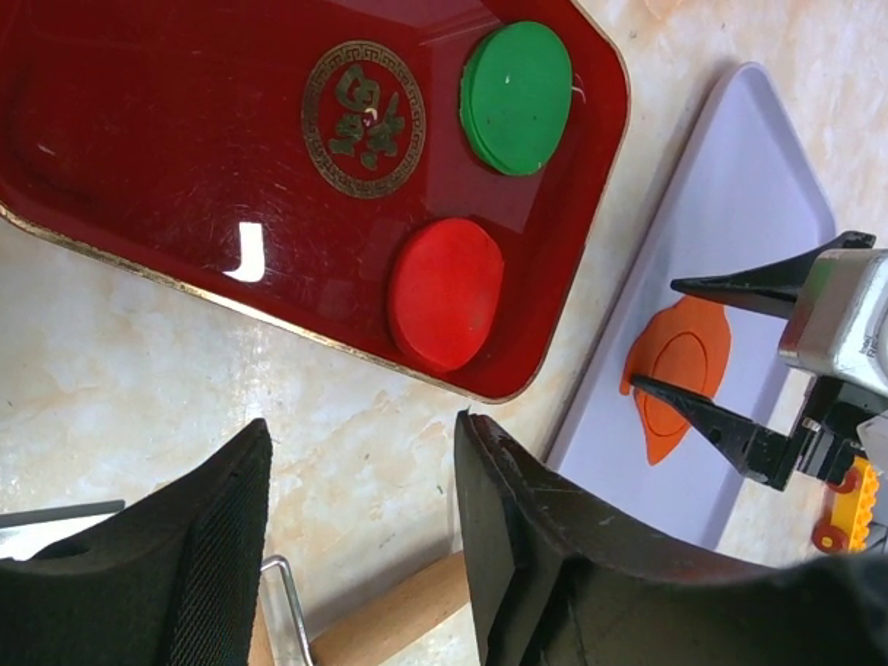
<question>From the wrist camera's view, if the gripper slides right, is it moving away from or toward the green disc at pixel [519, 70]?</question>
<answer>Toward</answer>
<question>To open up the sideways distance to the green disc, should the arm shift left or right as seen by the wrist camera?</question>
<answer>Left</answer>
<question>With the camera turning rightward, would whatever is at the centre of the current view leave the shot earlier or later than the pale lilac plastic board at pixel [742, 216]?</question>
<answer>Earlier</answer>
